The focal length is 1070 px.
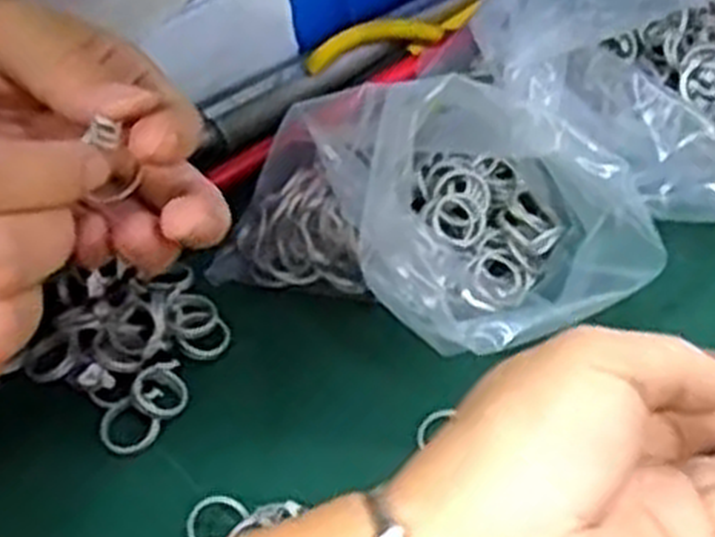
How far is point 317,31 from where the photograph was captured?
47.2cm

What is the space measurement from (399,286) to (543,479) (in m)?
0.120

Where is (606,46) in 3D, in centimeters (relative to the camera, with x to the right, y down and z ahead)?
(10.3, -9.2, 43.9)

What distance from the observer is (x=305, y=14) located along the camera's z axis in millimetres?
461

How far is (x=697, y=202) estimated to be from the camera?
39.6cm

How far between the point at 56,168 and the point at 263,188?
153 millimetres

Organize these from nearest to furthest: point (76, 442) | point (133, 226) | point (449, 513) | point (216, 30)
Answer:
point (449, 513) < point (133, 226) < point (76, 442) < point (216, 30)

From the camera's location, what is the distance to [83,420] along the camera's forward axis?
1.262ft

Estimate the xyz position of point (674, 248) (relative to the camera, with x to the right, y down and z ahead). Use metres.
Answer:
(0.122, -0.008, 0.404)

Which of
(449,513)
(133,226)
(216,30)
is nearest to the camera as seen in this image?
(449,513)

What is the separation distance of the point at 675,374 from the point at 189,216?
0.132 meters

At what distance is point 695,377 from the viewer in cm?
27.0

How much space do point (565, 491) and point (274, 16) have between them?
0.896 ft

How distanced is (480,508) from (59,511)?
0.624 feet

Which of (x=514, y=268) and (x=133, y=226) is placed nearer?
(x=133, y=226)

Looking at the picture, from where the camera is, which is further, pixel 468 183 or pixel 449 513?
pixel 468 183

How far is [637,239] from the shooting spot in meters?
0.367

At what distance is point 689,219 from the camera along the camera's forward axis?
0.398m

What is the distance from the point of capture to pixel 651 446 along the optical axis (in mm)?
311

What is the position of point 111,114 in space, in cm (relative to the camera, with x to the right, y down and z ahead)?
(-6.3, -3.9, 28.5)

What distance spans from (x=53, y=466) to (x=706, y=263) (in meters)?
0.248

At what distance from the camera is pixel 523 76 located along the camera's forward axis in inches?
14.97

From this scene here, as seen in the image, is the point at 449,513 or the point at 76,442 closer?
the point at 449,513
